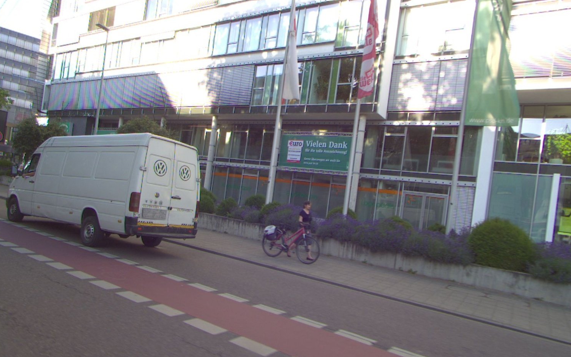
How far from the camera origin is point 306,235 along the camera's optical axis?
10694mm

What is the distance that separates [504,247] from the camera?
30.2ft

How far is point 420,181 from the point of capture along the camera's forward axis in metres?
19.9

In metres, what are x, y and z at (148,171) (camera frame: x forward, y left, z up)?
(7.74, 2.81, 0.13)

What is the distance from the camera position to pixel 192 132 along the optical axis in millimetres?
29630

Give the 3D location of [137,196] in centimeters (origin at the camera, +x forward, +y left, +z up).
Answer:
(774, 305, -36)

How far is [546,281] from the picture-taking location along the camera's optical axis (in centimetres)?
863

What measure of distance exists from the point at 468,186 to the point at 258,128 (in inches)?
642

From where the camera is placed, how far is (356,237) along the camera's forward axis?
1127 centimetres

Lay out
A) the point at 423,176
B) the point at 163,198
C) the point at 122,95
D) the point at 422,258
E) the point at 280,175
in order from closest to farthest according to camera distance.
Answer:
1. the point at 163,198
2. the point at 422,258
3. the point at 423,176
4. the point at 280,175
5. the point at 122,95

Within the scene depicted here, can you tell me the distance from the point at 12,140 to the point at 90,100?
1183 centimetres

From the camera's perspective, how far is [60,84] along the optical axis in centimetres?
3772

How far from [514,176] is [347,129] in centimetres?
968

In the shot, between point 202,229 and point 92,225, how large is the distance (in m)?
2.50

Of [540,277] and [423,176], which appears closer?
[540,277]

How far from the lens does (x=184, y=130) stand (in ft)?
99.0

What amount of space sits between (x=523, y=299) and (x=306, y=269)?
510 cm

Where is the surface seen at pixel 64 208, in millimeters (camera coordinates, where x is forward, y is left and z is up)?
(9221, 5416, -717)

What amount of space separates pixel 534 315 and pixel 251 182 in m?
20.3

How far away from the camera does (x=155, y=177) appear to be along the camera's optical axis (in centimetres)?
773

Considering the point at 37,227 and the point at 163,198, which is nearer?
the point at 163,198

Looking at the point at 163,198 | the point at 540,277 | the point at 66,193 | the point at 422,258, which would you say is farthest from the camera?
the point at 422,258

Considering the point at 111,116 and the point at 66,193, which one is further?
the point at 111,116
